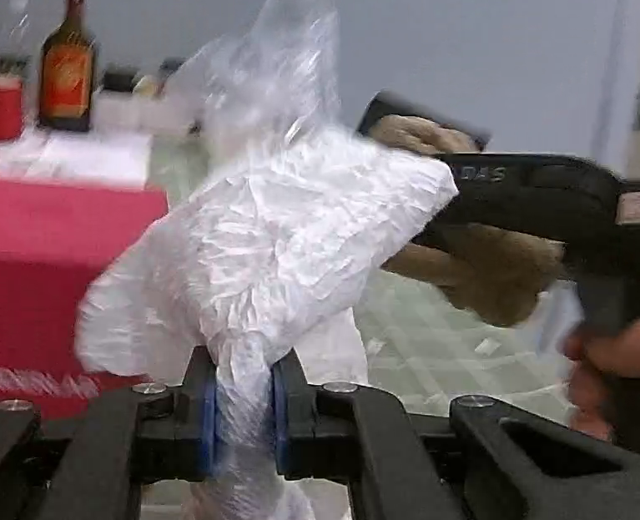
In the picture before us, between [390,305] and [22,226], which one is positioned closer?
[22,226]

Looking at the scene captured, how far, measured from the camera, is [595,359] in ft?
0.78

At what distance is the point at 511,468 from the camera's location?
7.8cm

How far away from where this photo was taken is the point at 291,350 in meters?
0.14

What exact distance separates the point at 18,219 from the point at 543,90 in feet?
4.59

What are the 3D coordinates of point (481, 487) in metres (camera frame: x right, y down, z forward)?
(0.024, 0.033, 0.084)

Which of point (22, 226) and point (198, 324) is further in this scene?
point (22, 226)

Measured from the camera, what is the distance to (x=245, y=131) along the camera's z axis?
2.752 ft

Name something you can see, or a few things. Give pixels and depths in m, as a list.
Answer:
- crumpled white plastic bag [274, 239]: 0.148 m
- red box [13, 274]: 0.234 m
- long bench [424, 325]: 0.520 m
- dark bottle [68, 66]: 0.929 m

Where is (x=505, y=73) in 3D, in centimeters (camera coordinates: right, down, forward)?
(44.1, -42.5, 137.3)

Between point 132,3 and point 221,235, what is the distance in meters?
1.10

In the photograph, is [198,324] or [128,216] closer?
[198,324]

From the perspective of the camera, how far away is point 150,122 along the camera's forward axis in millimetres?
1080

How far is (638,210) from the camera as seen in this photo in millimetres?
222

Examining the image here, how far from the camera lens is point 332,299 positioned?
0.480ft

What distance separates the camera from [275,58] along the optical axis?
3.311ft

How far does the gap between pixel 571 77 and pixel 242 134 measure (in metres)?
0.99

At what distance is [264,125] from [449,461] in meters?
0.79
